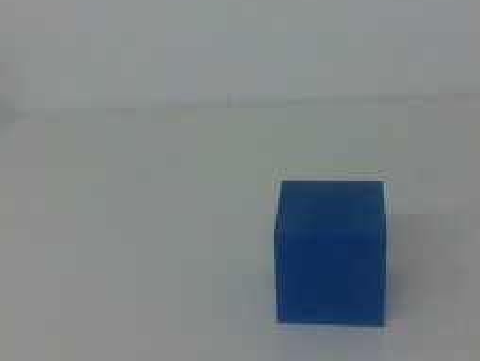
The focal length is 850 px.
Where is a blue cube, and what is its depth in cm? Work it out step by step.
Pixel: (329, 233)
Opposite edges: (329, 182), (329, 324)
Size in the image = 324 − 182 = 142 px
Actual size ≈ 6.9 cm
Depth = focal length × actual size / size in the image = 850 × 6.9 / 142 = 41.3 cm
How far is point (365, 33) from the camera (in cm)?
62.5
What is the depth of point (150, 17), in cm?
62.8
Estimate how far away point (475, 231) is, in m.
0.477
